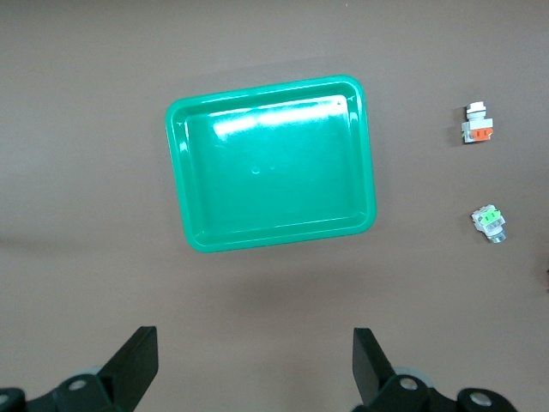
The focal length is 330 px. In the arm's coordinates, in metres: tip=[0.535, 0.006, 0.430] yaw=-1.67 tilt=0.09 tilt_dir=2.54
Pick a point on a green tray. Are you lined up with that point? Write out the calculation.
Green tray: pixel (270, 163)
Spot straight below the gripper: (281, 204)
Gap right in the picture ≈ -0.018 m
Gap up in the picture ≈ 0.074 m
Picture right, in the arm's axes = (cos(yaw), sin(yaw)) = (cos(-1.67), sin(-1.67)) = (-0.099, -0.995)
Picture up, in the arm's axes = (-sin(yaw), cos(yaw)) = (0.995, -0.099)
Move = gap right × picture right + gap up × picture up = -0.018 × (-0.099, -0.995) + 0.074 × (0.995, -0.099) = (0.075, 0.011) m
Target = tip + move = (0.535, 0.006) + (0.075, 0.011) = (0.610, 0.017) m
Distance to move = √(0.075² + 0.011²) = 0.076 m
Lined up (within 0.02 m)? 0.076 ≥ 0.02, so no
